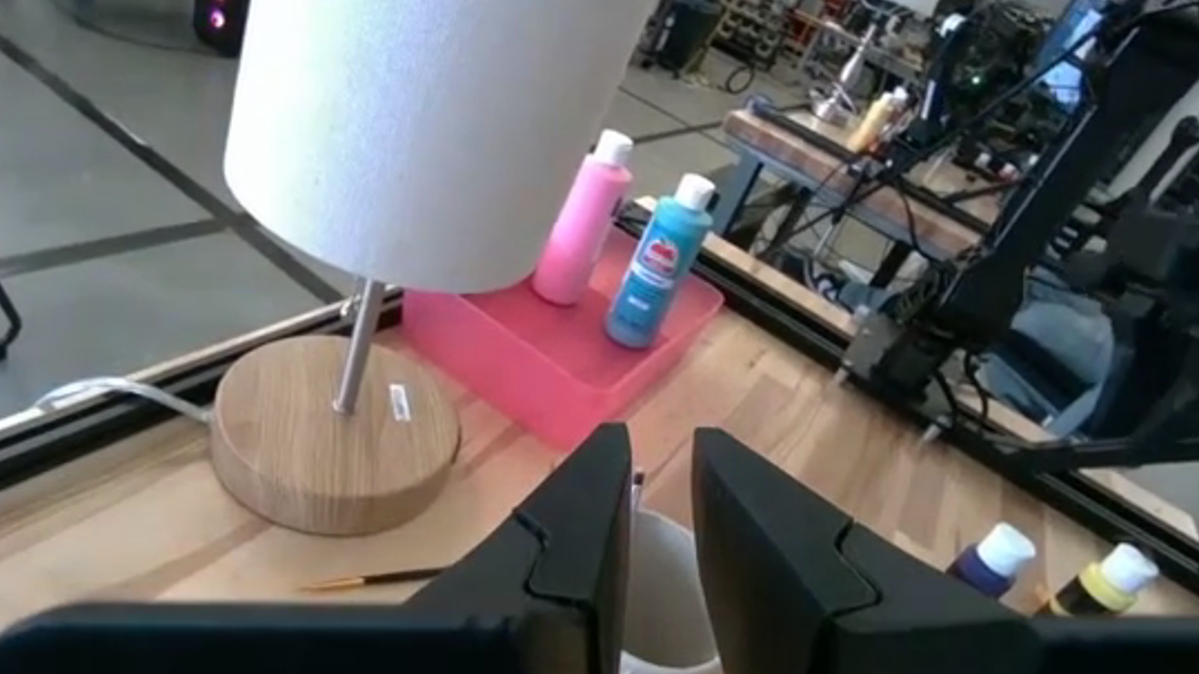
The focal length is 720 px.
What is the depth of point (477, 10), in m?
0.248
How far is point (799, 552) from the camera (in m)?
0.067
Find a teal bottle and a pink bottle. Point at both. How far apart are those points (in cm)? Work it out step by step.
Teal bottle: at (681, 225), depth ≈ 61.0 cm
Pink bottle: at (601, 183), depth ≈ 62.8 cm
Difference across the image ≈ 7.8 cm
Depth difference = 62.8 - 61.0 = 1.8 cm
Distance = √(difference across the image² + depth difference²) = √(7.8² + 1.8²) = 8.0 cm
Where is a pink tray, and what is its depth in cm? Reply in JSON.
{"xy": [528, 350], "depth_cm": 49.8}
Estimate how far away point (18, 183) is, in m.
2.036
